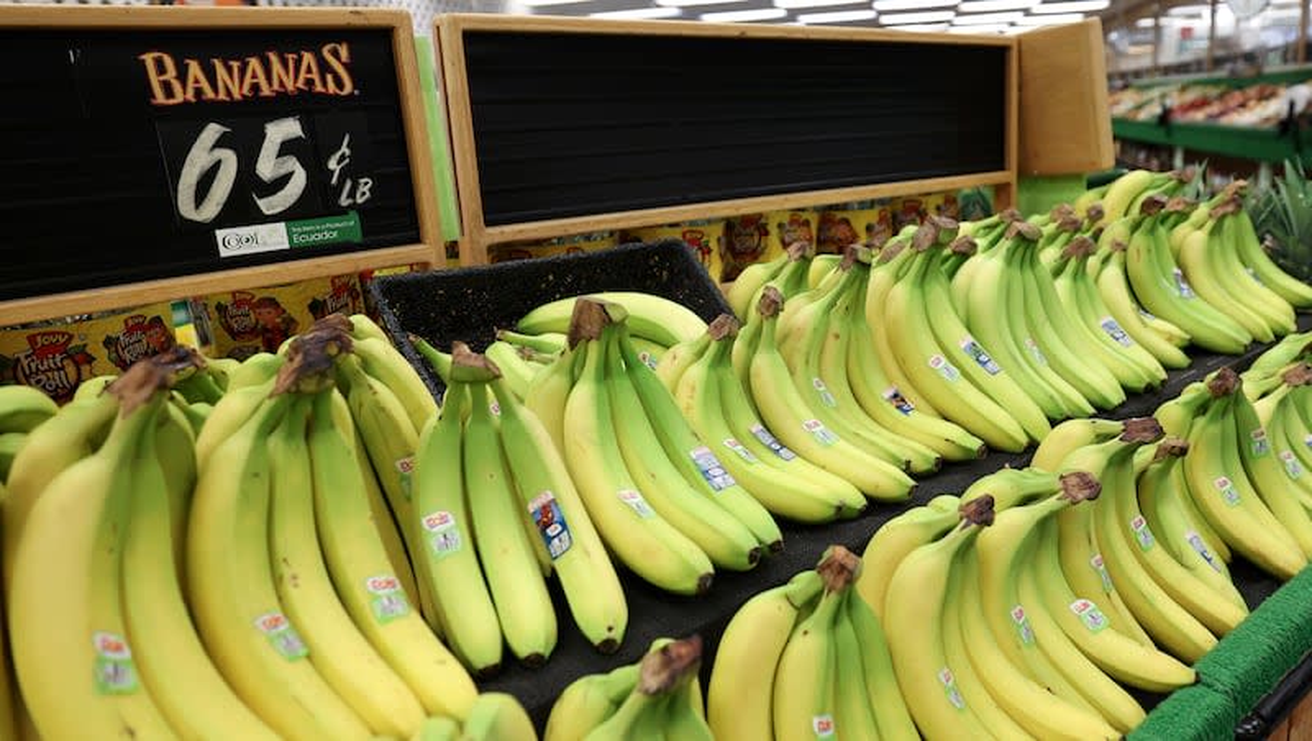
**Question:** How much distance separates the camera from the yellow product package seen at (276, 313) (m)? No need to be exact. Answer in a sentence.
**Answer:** From the lens, the yellow product package seen at (276, 313) is about 0.88m away.

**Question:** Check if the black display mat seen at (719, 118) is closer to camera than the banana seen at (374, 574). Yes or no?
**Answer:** No

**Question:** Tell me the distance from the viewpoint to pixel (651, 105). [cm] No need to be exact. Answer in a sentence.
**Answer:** The range from the camera to pixel (651, 105) is 103cm.

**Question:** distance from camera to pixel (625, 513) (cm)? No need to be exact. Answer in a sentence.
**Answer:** In camera coordinates, pixel (625, 513) has a depth of 63cm.

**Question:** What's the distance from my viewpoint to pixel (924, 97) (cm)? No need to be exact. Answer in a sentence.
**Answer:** In this image, the depth of pixel (924, 97) is roughly 125cm.

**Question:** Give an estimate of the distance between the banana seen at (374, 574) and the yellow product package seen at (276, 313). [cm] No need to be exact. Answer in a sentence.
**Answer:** The banana seen at (374, 574) and the yellow product package seen at (276, 313) sit about 42cm from each other.

